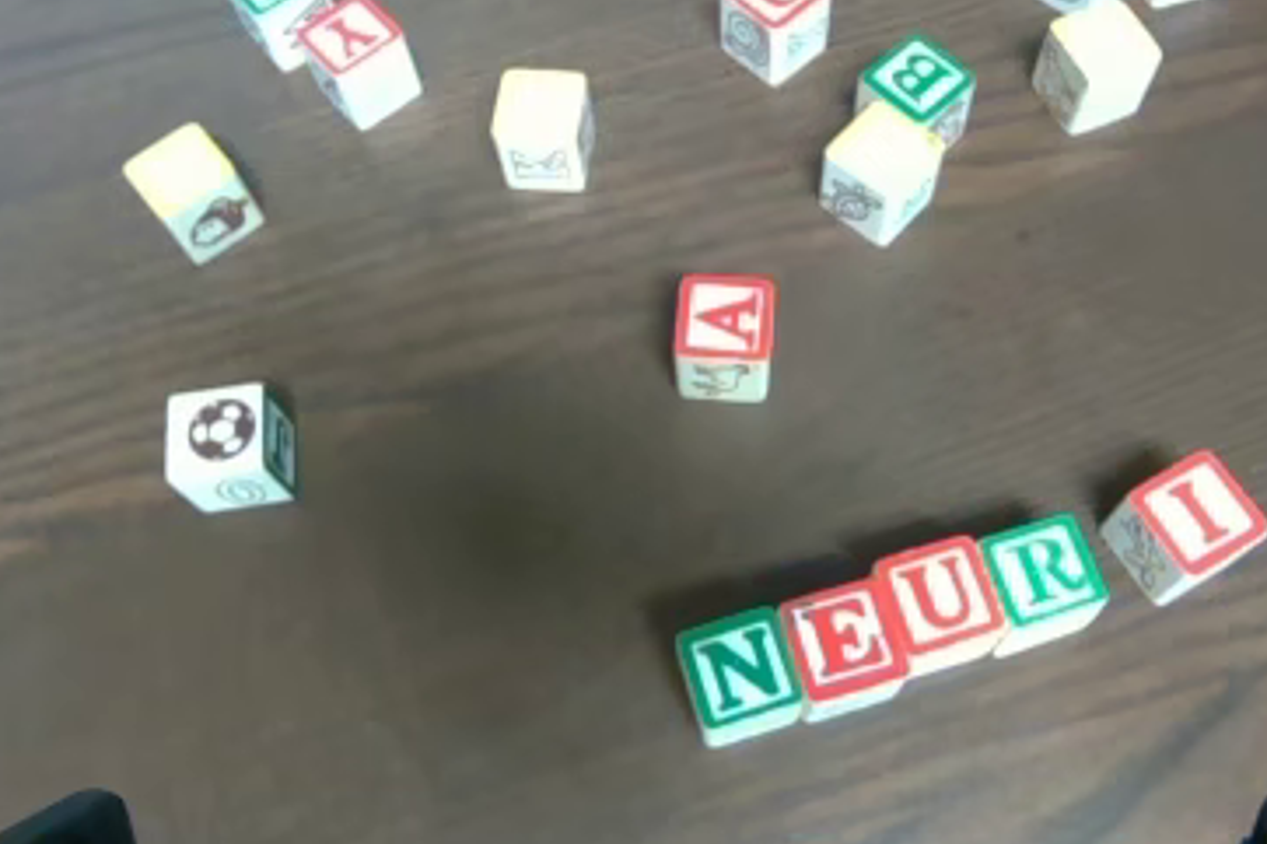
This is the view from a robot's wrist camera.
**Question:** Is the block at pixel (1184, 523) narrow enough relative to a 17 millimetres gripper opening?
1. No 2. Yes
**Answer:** 1

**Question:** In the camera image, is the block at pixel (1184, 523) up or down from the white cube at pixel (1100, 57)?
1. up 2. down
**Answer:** 2

